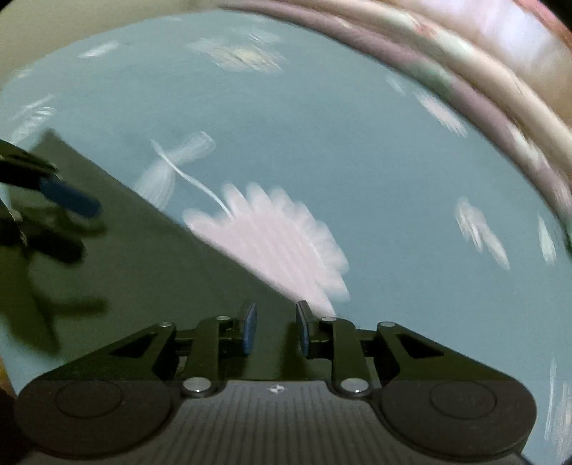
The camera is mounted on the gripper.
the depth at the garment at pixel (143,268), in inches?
around 8 in
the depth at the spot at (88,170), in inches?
around 9 in
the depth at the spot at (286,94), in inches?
around 15 in
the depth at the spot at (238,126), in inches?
around 12 in
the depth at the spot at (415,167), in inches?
around 14 in
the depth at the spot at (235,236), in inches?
around 9 in
